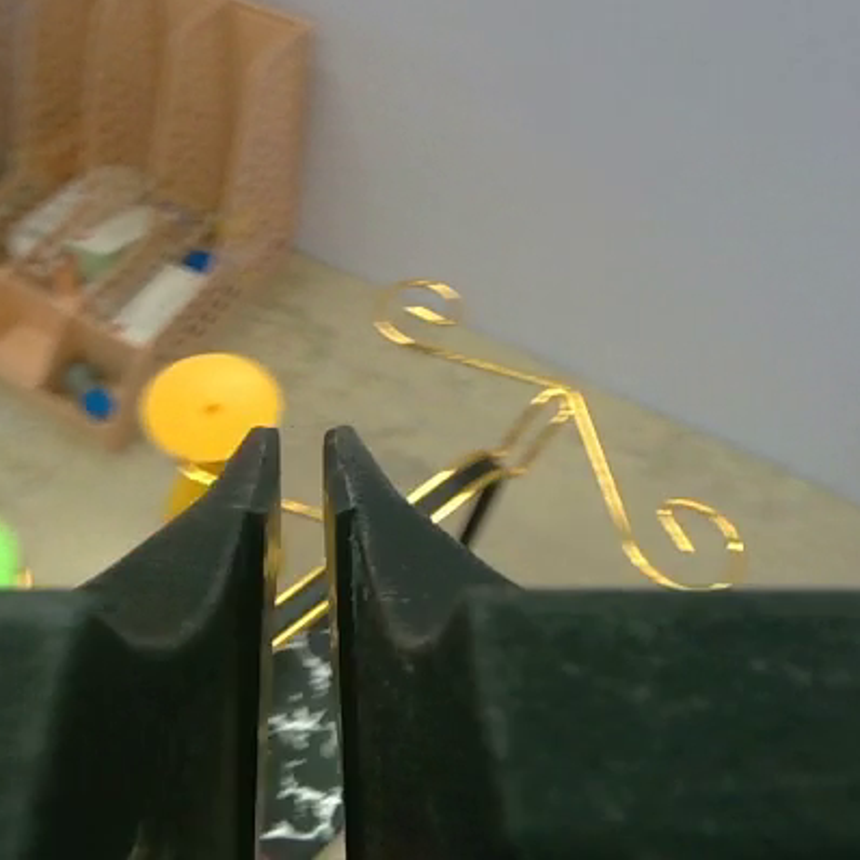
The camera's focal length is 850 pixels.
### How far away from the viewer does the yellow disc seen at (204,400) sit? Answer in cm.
47.3

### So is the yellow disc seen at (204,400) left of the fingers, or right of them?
left

